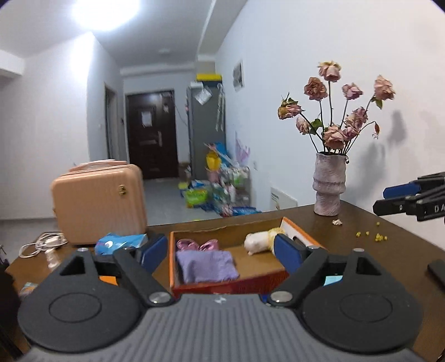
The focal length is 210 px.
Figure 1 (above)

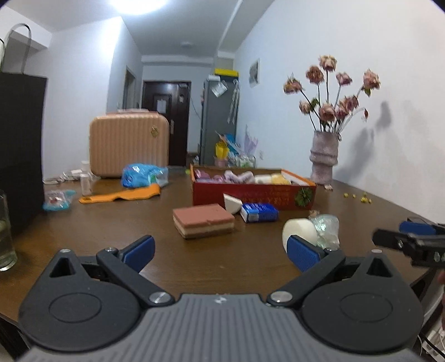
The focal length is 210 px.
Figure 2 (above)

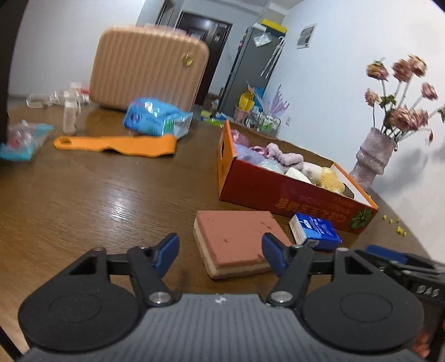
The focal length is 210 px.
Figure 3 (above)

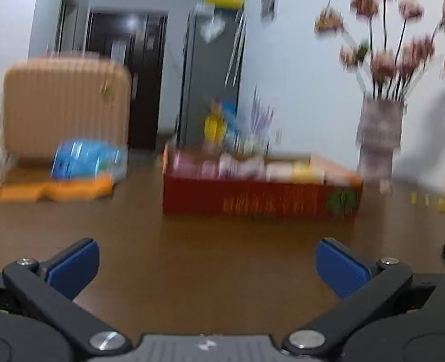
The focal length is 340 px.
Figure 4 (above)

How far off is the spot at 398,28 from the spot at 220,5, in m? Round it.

2.57

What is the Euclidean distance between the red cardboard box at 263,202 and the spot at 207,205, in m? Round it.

0.08

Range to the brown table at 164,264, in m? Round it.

0.36

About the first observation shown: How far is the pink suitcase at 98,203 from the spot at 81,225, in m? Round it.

0.10

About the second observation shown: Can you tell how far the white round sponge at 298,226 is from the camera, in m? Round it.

0.30

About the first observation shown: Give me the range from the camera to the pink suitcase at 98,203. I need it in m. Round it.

0.54

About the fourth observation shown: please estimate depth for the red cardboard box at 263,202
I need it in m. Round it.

0.51

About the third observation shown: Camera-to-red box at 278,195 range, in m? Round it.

0.30

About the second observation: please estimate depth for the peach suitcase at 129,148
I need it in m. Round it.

0.68

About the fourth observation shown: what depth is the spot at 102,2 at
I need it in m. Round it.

4.31

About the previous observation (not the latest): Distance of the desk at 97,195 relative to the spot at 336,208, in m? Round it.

0.37

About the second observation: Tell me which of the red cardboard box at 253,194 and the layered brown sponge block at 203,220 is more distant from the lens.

red cardboard box

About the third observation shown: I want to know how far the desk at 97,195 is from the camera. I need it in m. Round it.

0.23

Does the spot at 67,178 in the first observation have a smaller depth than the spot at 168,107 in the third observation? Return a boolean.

false

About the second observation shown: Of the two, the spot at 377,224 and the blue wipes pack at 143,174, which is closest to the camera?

spot at 377,224

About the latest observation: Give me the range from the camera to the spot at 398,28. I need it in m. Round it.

1.03

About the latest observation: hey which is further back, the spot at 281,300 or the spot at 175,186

spot at 175,186

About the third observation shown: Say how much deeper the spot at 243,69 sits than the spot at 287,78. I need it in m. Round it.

0.54

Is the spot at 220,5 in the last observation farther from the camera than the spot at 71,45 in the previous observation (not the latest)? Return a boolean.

true

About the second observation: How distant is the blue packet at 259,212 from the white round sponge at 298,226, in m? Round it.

0.14

